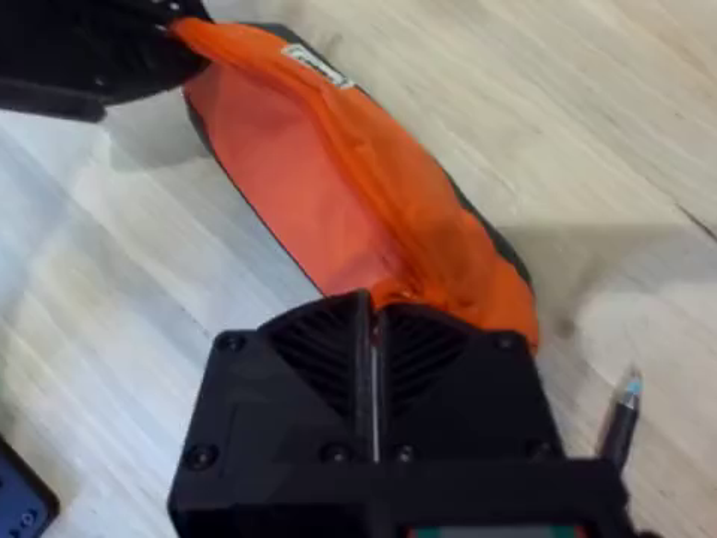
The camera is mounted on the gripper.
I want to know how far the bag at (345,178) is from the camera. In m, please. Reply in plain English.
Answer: Relative to the camera, the bag at (345,178) sits at a depth of 0.224m.
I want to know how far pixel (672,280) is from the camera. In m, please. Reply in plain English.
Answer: Relative to the camera, pixel (672,280) sits at a depth of 0.280m.
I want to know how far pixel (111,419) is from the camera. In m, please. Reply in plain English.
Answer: Relative to the camera, pixel (111,419) sits at a depth of 0.344m.
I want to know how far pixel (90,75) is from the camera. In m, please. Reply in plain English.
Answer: Relative to the camera, pixel (90,75) sits at a depth of 0.205m.
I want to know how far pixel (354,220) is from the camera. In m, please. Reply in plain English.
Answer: Relative to the camera, pixel (354,220) sits at a depth of 0.231m.
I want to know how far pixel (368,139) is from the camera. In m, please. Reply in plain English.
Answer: Relative to the camera, pixel (368,139) sits at a depth of 0.223m.
